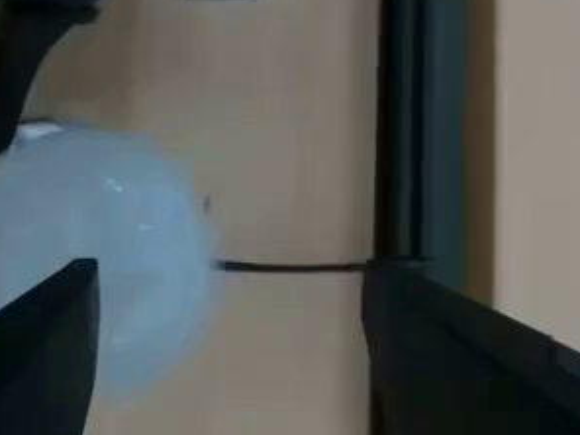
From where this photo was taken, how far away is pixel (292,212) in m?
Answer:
0.298 m
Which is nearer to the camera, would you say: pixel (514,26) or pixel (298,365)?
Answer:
pixel (298,365)
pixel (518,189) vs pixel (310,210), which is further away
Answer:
pixel (518,189)
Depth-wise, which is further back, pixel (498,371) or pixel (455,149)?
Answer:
pixel (455,149)
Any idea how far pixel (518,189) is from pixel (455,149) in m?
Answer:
0.040 m
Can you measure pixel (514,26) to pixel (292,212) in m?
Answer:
0.160 m
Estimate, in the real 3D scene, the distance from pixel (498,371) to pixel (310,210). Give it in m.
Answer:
0.230 m
